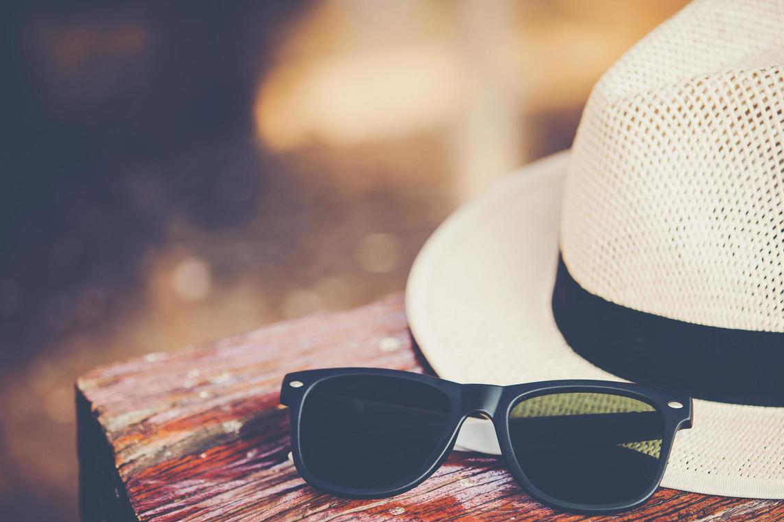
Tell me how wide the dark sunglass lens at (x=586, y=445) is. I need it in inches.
2.1
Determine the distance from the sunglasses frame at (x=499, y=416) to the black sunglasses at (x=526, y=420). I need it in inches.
0.5
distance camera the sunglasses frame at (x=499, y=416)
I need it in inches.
14.2
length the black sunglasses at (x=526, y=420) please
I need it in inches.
5.6
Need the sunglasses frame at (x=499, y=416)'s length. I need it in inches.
5.6
